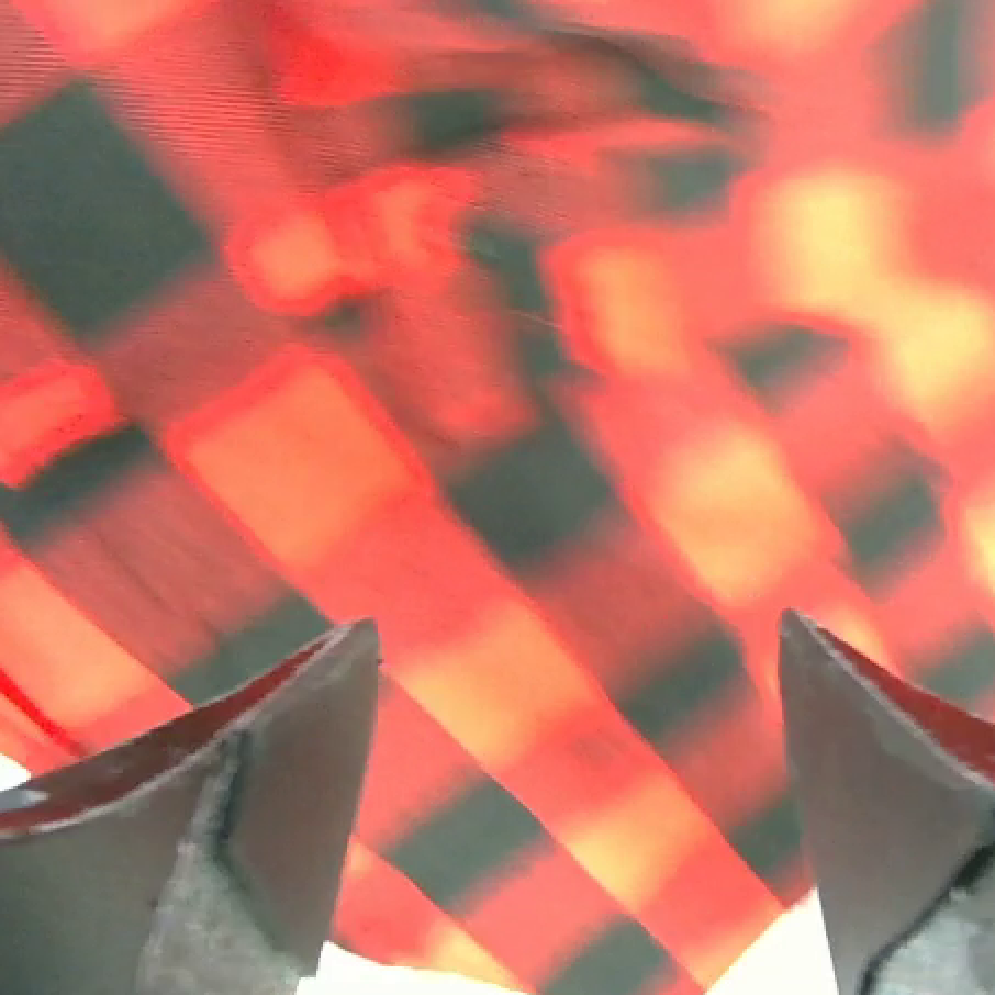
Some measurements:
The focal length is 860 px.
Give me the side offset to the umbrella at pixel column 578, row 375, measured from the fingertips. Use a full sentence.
I don't see the umbrella anywhere in the frame.
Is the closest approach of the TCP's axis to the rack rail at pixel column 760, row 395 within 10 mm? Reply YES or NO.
No rack rail in view, so I can't say.
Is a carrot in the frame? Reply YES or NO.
NO
